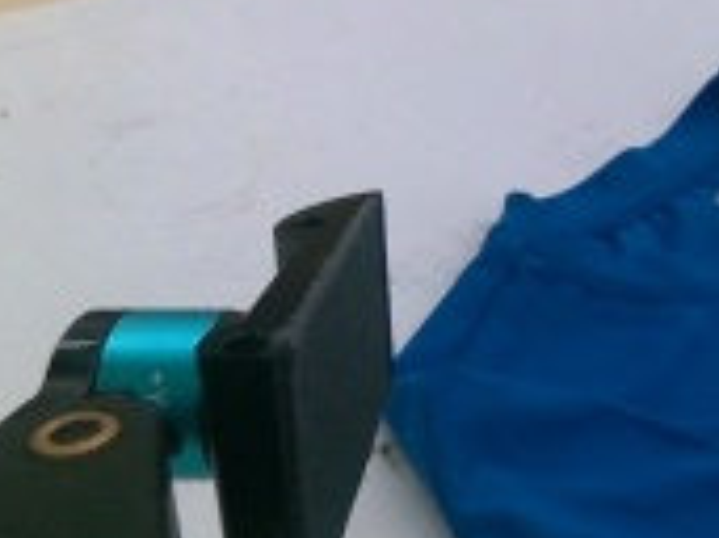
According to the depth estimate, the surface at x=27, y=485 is 0.067m from the camera.
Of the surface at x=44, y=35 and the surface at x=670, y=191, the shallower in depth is the surface at x=670, y=191.
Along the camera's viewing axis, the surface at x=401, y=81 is 0.337m out.
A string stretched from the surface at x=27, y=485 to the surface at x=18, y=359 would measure 0.181m.
